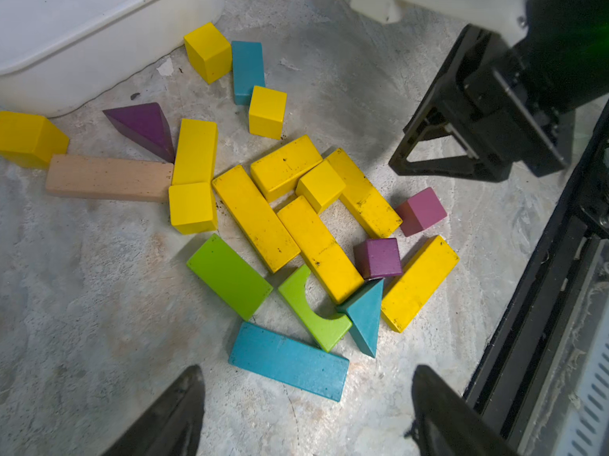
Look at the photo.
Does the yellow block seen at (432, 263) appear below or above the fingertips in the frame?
above
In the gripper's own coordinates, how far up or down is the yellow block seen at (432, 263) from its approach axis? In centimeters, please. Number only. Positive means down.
5
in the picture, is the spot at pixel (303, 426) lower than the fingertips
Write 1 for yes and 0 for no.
1
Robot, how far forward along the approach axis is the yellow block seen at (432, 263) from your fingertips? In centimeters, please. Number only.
14
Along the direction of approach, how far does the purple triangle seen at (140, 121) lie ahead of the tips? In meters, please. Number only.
0.16
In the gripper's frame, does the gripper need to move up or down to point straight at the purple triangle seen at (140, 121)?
up
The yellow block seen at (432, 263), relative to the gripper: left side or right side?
right
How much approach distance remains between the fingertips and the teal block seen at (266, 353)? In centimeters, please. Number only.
8
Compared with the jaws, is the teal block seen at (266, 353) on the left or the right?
left
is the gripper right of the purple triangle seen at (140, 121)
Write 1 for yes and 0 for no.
1
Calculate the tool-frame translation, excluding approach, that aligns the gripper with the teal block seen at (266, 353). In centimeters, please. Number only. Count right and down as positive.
(-3, 8)
